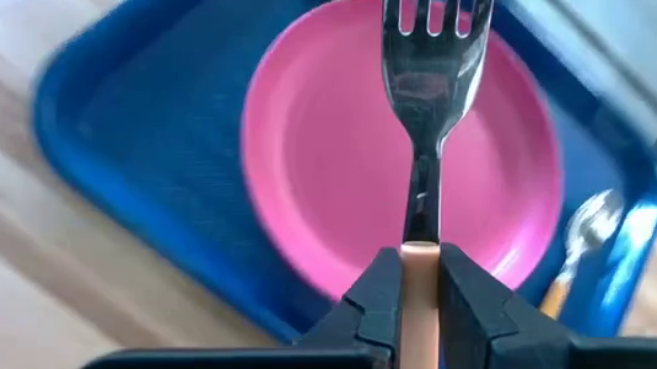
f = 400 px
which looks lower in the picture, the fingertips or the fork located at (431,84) The fingertips are lower in the picture.
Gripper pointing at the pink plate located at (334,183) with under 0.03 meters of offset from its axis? no
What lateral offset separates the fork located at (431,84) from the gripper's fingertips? 0.004 meters to the right or so.
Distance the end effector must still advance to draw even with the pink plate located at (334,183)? 0.183 meters.
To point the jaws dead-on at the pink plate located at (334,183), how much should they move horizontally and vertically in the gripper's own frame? Move the gripper 0.044 meters to the left and 0.041 meters down.
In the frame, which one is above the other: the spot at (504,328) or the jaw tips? The jaw tips appear above the spot at (504,328) in the frame.
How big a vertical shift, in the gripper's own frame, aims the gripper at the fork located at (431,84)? It's 0.045 meters up.
